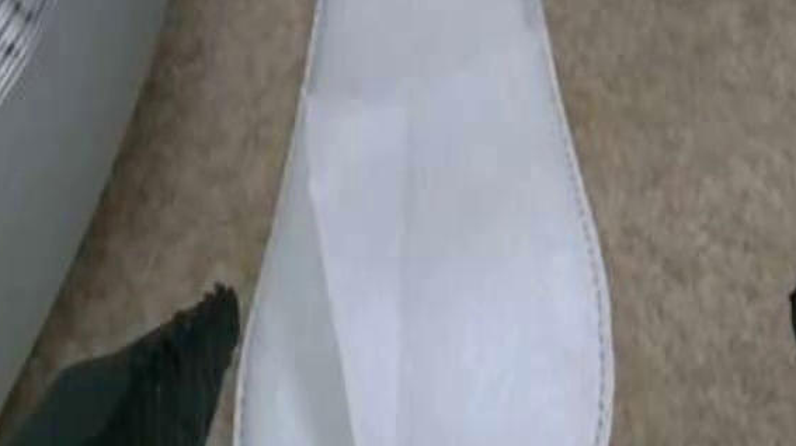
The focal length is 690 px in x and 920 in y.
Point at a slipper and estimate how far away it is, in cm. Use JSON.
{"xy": [423, 408], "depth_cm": 17.7}
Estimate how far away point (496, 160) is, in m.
0.214
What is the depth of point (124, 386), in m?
0.090
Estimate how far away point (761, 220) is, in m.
0.197
